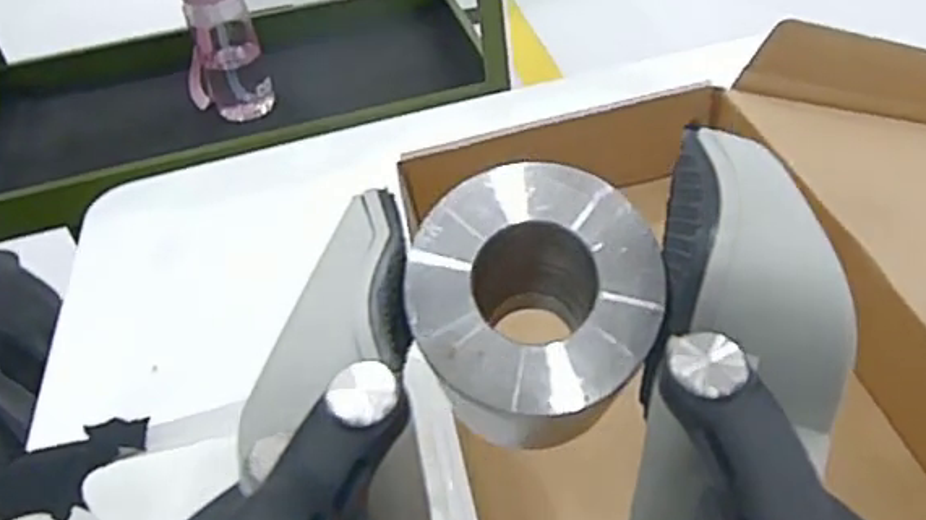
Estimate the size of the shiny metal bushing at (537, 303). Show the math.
Actual size ≈ 3.8 cm
Endpoints: (438, 204), (622, 388)
Size in the image = √((622 − 438)² + (388 − 204)²) = 260 px
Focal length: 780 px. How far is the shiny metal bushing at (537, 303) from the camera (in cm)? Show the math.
Distance = focal length × actual size ÷ size in the image = 780 × 3.8 ÷ 260 = 11.4 cm
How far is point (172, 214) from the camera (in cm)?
56.8
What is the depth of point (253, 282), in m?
0.506
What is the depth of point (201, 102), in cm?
103.3
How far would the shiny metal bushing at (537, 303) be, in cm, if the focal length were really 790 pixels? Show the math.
Distance = focal length × actual size ÷ size in the image = 790 × 3.8 ÷ 260 = 11.5 cm
